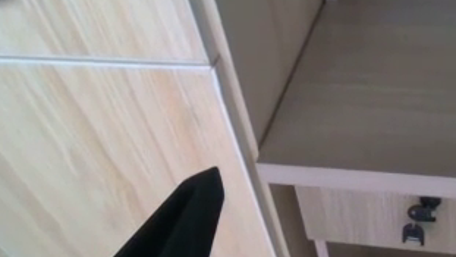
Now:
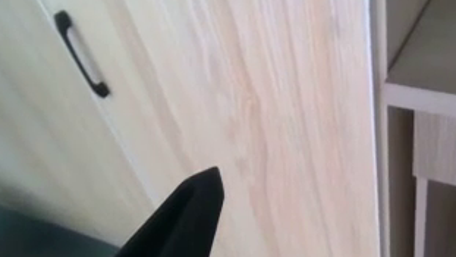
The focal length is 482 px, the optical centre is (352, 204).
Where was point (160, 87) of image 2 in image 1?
[24, 185]
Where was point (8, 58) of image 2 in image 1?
out of view
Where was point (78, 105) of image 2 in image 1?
out of view
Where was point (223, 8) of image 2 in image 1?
[71, 107]
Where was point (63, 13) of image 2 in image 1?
out of view
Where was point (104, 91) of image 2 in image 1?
out of view
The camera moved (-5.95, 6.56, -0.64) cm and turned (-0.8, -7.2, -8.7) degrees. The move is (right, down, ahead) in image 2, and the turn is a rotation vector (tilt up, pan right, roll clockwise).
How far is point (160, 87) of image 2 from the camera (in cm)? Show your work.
Match in image 1: (24, 185)
Lens distortion: small
Corrected for the turn = (24, 185) rotated by (0.8, 7.2, 8.7) degrees = (112, 138)
Disparity in y = 138 - 87 = 51 px
Pixels from centre = 138 - 204 = -66 px
Depth = (focal length * move down - pixels from centre * move ahead) / disparity = (482 * 6.56 - (-66) * (-0.64)) / 51 = (3161.92 - 42.24) / 51 = 3119.68 / 51 = 61.2 cm
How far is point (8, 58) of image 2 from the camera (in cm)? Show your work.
Match in image 1: out of view, so can't triangulate
Estimated depth ~ 68.4 cm
